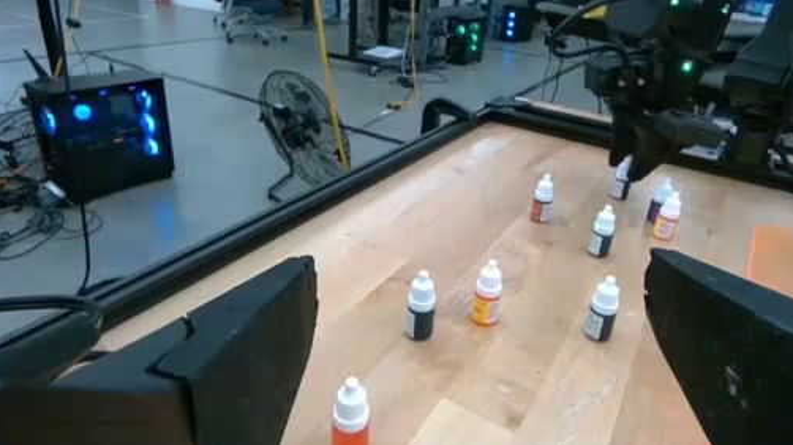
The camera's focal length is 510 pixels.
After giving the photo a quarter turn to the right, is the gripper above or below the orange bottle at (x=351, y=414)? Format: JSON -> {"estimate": "below"}
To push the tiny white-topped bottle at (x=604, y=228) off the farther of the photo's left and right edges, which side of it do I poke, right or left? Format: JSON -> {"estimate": "right"}
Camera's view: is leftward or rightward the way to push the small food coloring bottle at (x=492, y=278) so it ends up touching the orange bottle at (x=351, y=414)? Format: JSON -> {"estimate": "leftward"}
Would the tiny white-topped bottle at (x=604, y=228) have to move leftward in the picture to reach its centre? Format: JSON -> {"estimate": "yes"}
